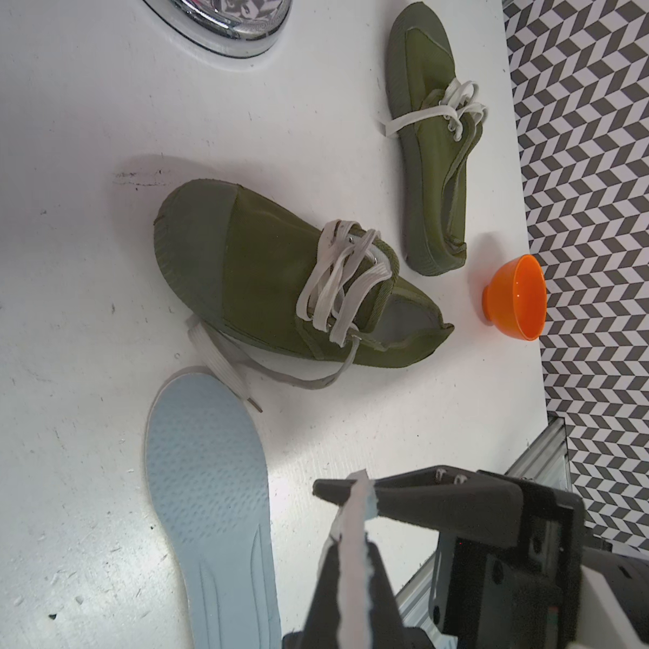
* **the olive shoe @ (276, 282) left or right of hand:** left
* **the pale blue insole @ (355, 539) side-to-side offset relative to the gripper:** 7 millimetres right
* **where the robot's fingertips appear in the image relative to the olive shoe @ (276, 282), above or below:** below
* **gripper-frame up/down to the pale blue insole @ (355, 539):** 8 millimetres up
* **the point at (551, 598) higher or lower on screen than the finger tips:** lower
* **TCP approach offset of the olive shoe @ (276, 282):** 163 millimetres
